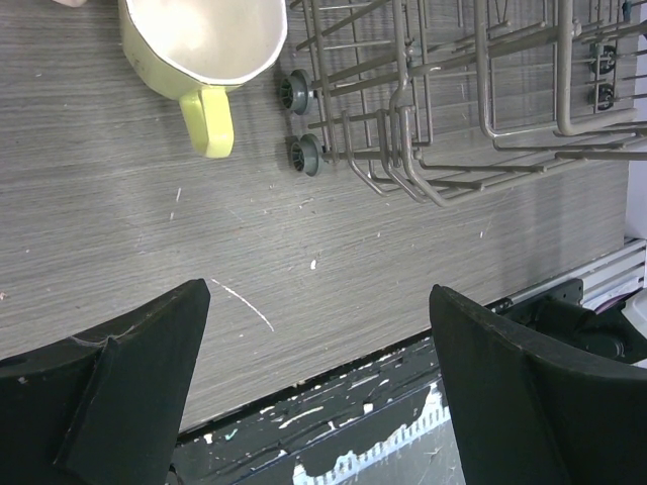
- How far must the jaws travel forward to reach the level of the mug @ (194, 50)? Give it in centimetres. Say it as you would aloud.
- Twenty-one centimetres.
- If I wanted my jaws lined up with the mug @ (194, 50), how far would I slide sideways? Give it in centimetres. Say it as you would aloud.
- Left by nine centimetres.
